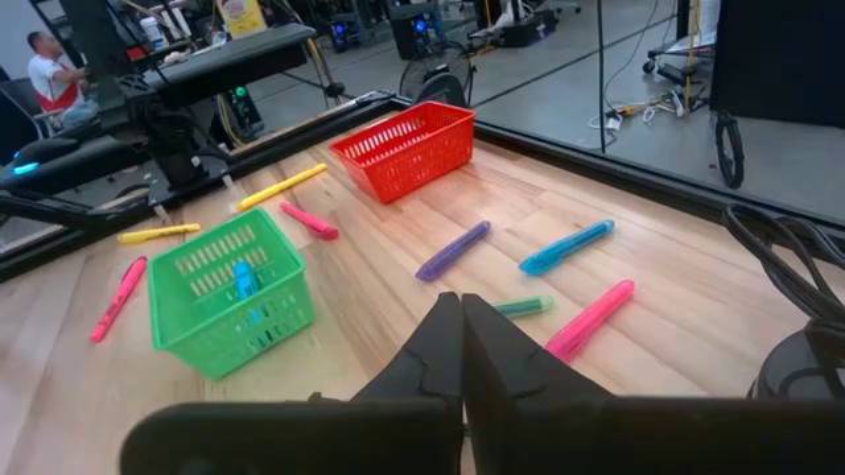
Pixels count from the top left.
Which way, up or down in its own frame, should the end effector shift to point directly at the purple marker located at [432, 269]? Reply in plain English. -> In the end effector's frame, the vertical direction toward the purple marker located at [432, 269] is down.
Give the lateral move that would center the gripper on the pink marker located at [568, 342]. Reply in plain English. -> Roughly 8 centimetres right.
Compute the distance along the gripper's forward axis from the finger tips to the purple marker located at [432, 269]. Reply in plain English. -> The purple marker located at [432, 269] is 23 centimetres ahead.
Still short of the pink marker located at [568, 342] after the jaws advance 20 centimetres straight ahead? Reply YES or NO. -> NO
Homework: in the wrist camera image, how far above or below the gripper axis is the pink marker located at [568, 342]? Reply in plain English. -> It's 9 centimetres down.
